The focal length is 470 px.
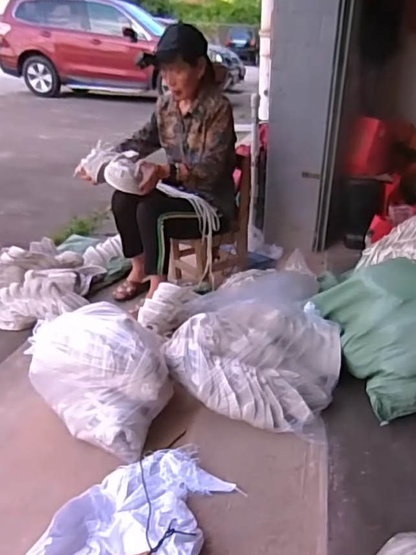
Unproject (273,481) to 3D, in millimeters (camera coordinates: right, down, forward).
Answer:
(178, 559, 1173)

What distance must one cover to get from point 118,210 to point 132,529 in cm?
142.8

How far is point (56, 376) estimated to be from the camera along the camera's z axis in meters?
1.430

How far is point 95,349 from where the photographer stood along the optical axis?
4.546 feet

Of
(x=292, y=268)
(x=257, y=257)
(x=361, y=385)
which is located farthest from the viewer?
(x=257, y=257)

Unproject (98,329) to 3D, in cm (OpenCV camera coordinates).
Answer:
(-31.3, 17.6, 143.0)

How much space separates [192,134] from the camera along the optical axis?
7.340 feet

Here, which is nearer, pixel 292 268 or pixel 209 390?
pixel 209 390

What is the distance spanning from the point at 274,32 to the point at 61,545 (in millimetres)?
2337

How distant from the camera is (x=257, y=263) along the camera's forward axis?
2.790 m

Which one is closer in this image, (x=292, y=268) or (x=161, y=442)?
(x=161, y=442)

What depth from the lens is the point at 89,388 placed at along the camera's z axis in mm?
1378

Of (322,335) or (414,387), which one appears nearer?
(414,387)

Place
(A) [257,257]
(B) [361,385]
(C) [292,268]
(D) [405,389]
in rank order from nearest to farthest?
1. (D) [405,389]
2. (B) [361,385]
3. (C) [292,268]
4. (A) [257,257]

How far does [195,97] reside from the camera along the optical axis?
217.3cm

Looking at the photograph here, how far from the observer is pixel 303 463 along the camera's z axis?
123.2 centimetres

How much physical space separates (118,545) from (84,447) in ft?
1.418

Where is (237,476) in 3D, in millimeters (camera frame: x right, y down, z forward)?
(83, 556, 1203)

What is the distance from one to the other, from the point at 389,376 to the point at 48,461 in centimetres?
104.8

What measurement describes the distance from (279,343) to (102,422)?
600 mm

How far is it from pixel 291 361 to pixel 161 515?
26.14 inches

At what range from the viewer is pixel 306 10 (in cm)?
238.9

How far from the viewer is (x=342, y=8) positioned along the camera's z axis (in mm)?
2368
